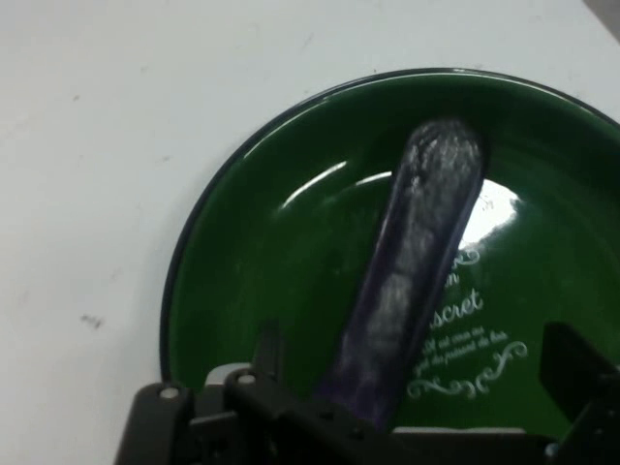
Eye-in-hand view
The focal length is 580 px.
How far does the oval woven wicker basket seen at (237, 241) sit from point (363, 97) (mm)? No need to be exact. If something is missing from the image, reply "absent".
absent

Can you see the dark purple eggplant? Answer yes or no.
yes

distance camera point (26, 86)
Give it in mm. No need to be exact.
331 millimetres

